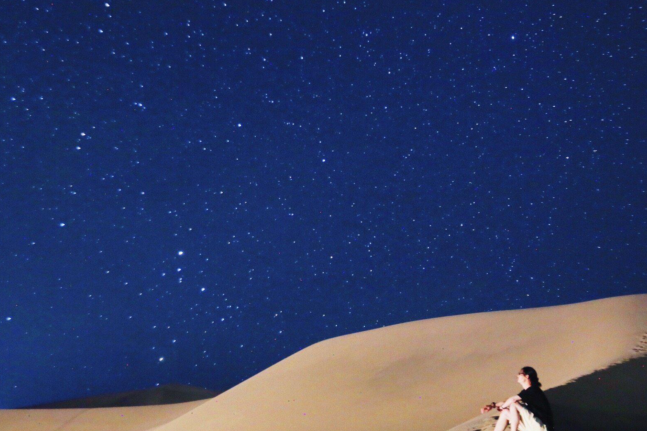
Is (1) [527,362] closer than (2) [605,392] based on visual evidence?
No

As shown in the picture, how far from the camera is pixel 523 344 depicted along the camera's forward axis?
13180 millimetres

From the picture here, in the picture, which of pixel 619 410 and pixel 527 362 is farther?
pixel 527 362

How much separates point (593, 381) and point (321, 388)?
661 centimetres

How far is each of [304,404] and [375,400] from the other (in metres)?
1.64

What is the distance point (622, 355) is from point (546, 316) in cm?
553

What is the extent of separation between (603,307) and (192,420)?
10.3m

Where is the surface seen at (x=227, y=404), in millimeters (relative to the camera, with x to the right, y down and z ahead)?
(-2428, 4663, 14089)

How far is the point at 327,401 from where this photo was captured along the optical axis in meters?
12.4

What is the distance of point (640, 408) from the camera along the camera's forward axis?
7.05m

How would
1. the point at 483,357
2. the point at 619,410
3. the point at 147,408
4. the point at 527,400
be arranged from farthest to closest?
1. the point at 147,408
2. the point at 483,357
3. the point at 619,410
4. the point at 527,400

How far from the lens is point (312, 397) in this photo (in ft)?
42.0

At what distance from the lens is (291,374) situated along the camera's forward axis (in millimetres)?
15224

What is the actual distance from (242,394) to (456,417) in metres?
6.71

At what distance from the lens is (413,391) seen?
11.9 metres

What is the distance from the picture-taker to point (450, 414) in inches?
386

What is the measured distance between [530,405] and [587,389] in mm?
2525

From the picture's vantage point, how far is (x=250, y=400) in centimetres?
1376

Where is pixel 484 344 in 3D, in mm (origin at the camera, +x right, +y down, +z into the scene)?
(3731, 3009, 13860)

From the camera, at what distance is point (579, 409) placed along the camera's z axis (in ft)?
23.1

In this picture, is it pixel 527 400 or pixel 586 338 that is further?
pixel 586 338

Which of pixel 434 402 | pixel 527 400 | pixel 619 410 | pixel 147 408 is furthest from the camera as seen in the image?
pixel 147 408

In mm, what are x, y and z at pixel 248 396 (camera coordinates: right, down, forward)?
(-1942, 4500, 14284)
